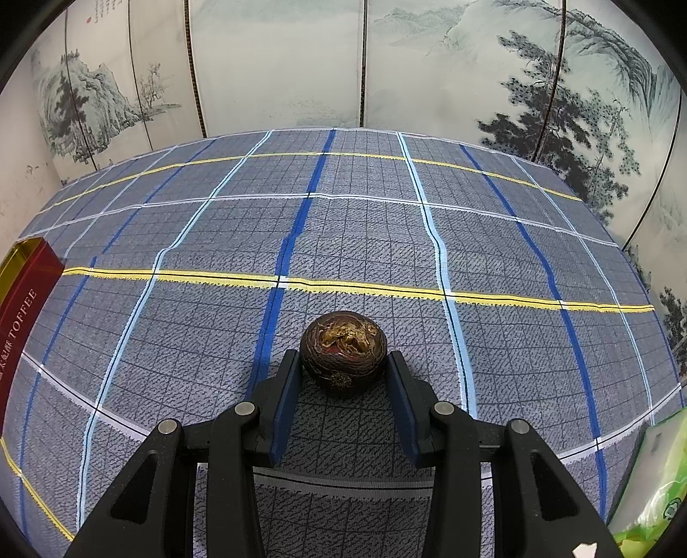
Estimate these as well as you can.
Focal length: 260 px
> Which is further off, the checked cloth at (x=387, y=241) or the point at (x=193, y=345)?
The checked cloth at (x=387, y=241)
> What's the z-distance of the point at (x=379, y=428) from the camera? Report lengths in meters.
0.106 meters
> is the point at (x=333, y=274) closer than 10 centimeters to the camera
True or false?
False
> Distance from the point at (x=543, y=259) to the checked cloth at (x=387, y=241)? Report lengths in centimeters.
14.4 centimeters
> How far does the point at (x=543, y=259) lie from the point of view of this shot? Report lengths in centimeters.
18.0 centimeters
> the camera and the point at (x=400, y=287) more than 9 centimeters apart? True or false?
True
